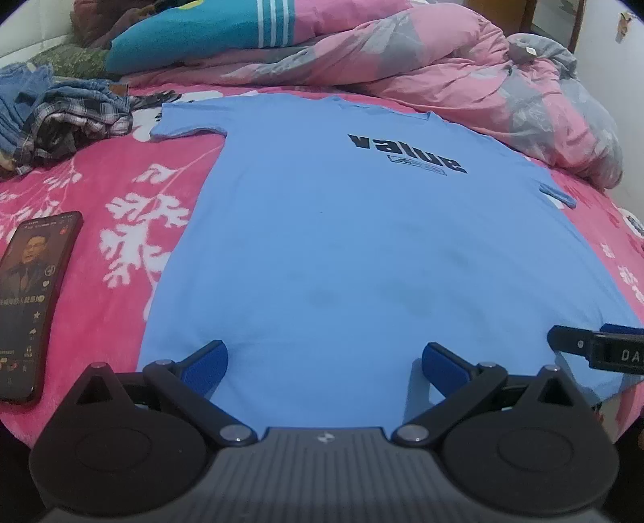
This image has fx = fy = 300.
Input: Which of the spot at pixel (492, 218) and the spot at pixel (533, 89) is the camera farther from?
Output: the spot at pixel (533, 89)
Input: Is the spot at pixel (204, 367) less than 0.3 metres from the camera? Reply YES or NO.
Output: YES
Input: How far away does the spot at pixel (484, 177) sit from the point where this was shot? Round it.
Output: 0.38 metres
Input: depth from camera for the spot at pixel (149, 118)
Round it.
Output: 0.37 metres
